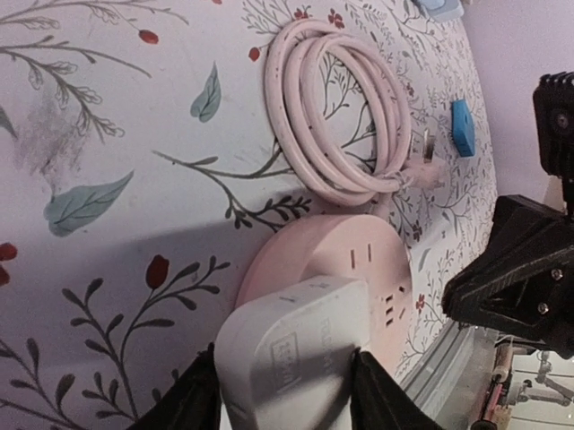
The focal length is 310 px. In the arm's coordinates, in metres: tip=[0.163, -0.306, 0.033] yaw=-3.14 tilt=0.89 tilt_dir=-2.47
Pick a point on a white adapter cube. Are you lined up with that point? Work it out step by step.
White adapter cube: pixel (285, 345)
Where the gripper would land if lowered vertically: (285, 365)
Gap right in the image ≈ -0.015 m
Gap up in the image ≈ 0.017 m
Image right, in the arm's axes = (cos(yaw), sin(yaw)) = (cos(-3.14), sin(-3.14)) = (-1.000, -0.002)
Image up, in the arm's axes = (-sin(yaw), cos(yaw)) = (0.002, -1.000)
Move = gap right * image right + gap up * image up = -0.015 * (-1.000, -0.002) + 0.017 * (0.002, -1.000) = (0.015, -0.017) m
Target = tip + move = (0.163, -0.306) + (0.015, -0.017) = (0.178, -0.323) m
Length of the move = sqrt(0.015^2 + (-0.017)^2) = 0.023 m
Lined up (within 0.02 m)? 0.023 >= 0.02, so no
